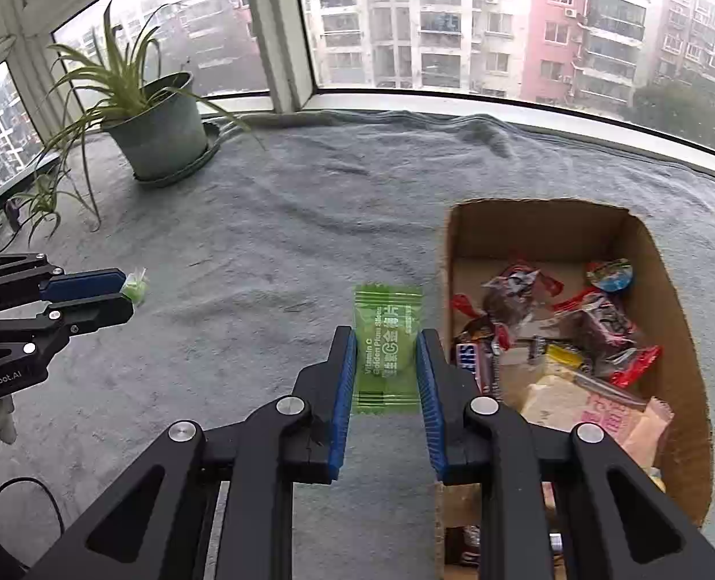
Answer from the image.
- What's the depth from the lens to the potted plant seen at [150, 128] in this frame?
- Looks like 35.8 centimetres.
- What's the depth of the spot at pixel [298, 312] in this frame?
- Looks like 29.1 centimetres.
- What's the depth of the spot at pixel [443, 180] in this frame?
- Looks like 36.1 centimetres.
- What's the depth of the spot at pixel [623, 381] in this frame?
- Looks like 18.1 centimetres.
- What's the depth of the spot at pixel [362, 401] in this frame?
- Looks like 12.2 centimetres.
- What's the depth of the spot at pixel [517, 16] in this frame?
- Looks like 30.7 centimetres.
